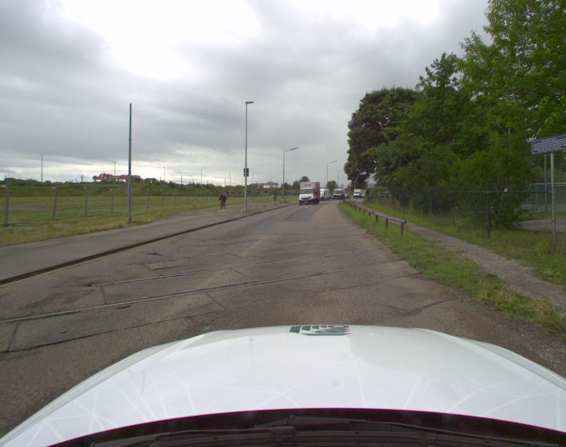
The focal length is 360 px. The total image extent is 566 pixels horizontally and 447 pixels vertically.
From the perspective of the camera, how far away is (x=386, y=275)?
6.57 meters

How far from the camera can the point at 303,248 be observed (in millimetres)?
10038

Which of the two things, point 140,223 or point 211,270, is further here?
point 140,223

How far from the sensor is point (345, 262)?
783 cm

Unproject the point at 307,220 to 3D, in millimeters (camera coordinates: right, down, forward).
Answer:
(1374, -193, 19559)

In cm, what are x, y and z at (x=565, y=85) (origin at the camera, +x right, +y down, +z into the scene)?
(801, -383, 934)

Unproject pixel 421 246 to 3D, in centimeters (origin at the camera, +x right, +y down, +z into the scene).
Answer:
(356, 59, 917)

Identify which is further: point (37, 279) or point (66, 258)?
point (66, 258)

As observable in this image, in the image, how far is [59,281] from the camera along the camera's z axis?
272 inches

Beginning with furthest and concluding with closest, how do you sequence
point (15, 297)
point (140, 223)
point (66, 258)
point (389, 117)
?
point (389, 117)
point (140, 223)
point (66, 258)
point (15, 297)

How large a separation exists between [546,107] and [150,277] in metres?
10.3

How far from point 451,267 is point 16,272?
8.24 metres

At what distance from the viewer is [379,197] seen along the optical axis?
32.5 m

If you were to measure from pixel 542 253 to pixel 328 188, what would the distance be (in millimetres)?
70325

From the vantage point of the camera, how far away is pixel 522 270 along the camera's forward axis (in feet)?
22.4

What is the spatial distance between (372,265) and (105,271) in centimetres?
533

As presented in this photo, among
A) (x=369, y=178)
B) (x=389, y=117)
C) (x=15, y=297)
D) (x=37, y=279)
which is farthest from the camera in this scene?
(x=369, y=178)

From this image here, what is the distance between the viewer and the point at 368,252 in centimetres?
881

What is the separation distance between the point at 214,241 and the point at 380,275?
21.9 feet

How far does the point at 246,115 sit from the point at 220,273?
23378mm

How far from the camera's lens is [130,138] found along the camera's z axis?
54.8 feet

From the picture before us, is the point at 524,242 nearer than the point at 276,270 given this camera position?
No

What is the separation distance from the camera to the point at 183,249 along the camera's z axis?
34.8 feet
